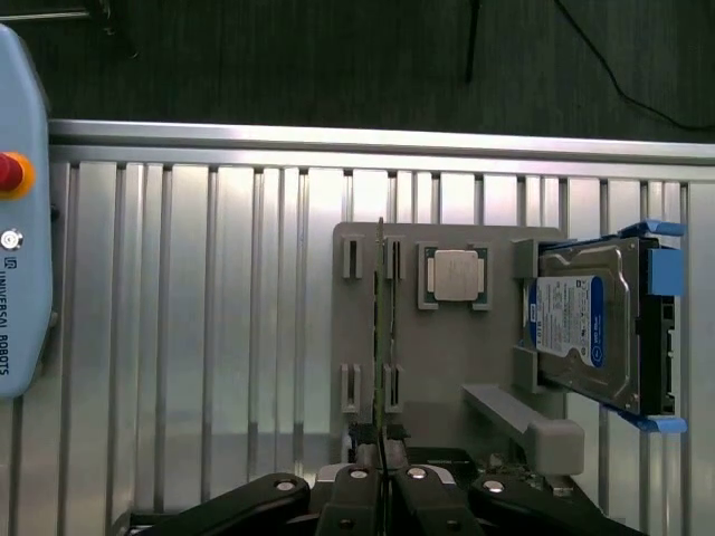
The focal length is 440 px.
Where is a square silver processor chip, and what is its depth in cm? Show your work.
Location: (455, 278)
Edges: (428, 275), (483, 275)
Span in pixels = 483 - 428 = 55 px
True span ≈ 4.7 cm
Distance = focal length · true span / span in pixels = 440 · 4.7 / 55 = 37.6 cm
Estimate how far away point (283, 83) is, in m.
1.230
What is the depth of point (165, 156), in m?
0.384
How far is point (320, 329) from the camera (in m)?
0.384
